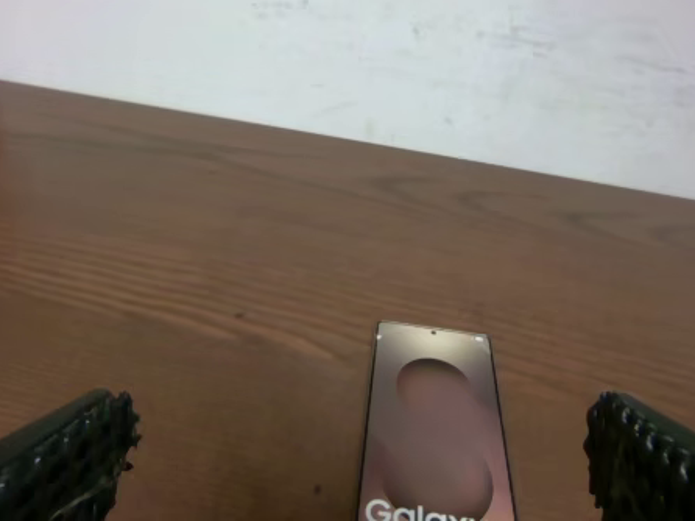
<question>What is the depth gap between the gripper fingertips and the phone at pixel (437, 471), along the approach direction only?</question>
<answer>10.5 centimeters</answer>
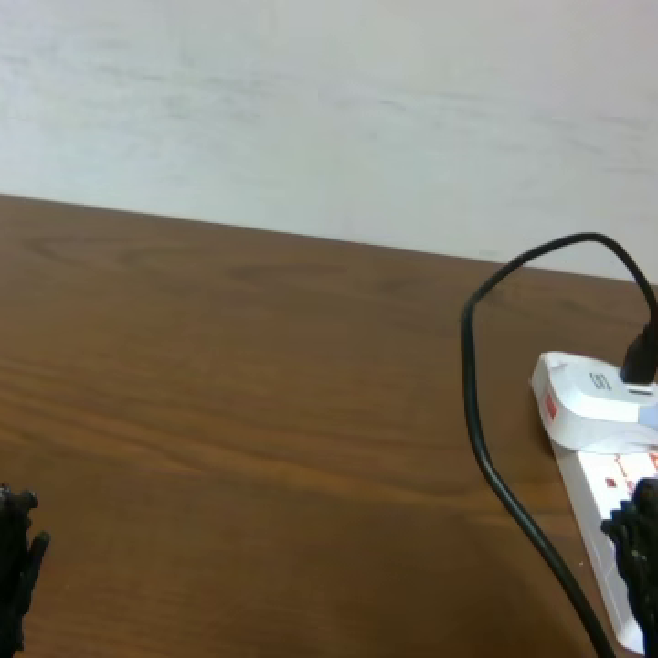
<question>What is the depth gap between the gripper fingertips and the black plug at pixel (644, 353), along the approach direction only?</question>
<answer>22.6 centimeters</answer>
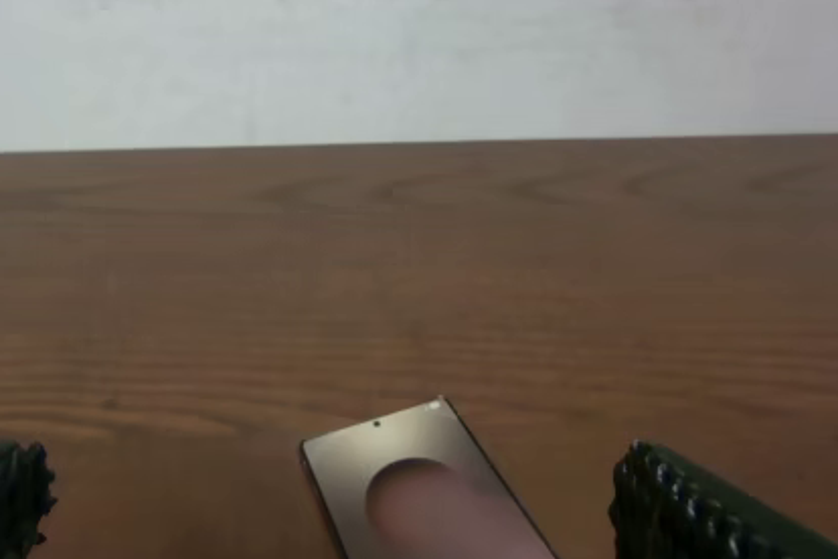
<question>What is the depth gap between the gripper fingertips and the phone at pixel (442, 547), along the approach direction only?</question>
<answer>10.6 centimeters</answer>
